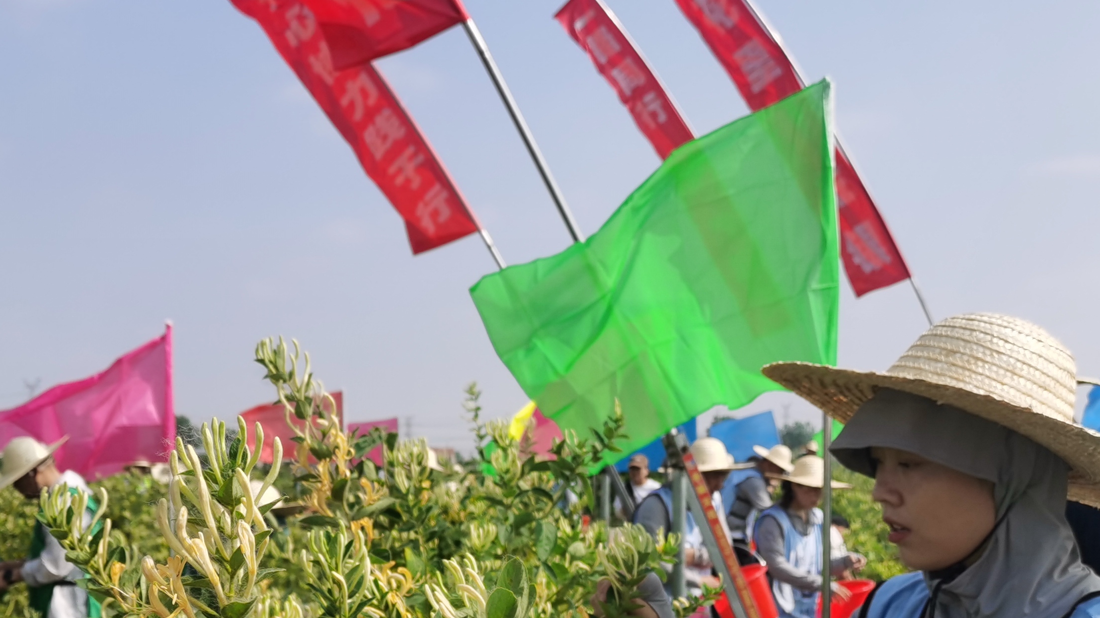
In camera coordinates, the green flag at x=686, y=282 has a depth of 3.93 metres.
